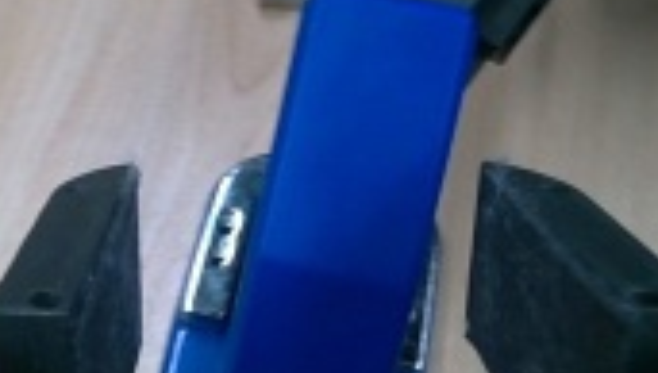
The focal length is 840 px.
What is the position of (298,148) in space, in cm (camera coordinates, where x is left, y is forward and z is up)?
(0.5, 11.5, 0.5)

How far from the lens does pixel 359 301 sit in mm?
115

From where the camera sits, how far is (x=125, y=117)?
22.2cm

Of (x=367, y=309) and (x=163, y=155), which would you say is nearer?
(x=367, y=309)

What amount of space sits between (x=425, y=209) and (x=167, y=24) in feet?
0.51

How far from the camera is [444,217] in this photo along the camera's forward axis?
221 mm

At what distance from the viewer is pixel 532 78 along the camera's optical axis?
250 mm

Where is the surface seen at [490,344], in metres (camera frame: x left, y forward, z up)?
(-0.018, 0.098, -0.018)

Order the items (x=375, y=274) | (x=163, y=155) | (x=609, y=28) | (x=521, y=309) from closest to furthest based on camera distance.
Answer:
(x=521, y=309), (x=375, y=274), (x=163, y=155), (x=609, y=28)

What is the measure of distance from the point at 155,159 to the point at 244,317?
0.11 meters

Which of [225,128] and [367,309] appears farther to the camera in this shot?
[225,128]

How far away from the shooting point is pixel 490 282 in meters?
0.10

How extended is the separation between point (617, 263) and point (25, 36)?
0.642ft

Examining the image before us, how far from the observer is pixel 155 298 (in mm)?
196

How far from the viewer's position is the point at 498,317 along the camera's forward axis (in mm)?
96

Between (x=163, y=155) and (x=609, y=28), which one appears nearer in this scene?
(x=163, y=155)

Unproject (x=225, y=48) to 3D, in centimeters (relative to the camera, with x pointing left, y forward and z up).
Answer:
(3.1, 24.0, 4.0)

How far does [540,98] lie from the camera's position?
0.25 m

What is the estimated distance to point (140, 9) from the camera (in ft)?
0.80

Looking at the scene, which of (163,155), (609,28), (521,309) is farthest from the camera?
(609,28)

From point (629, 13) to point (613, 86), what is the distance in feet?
0.10

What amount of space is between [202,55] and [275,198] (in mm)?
132

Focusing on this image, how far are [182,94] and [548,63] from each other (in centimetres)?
10.7
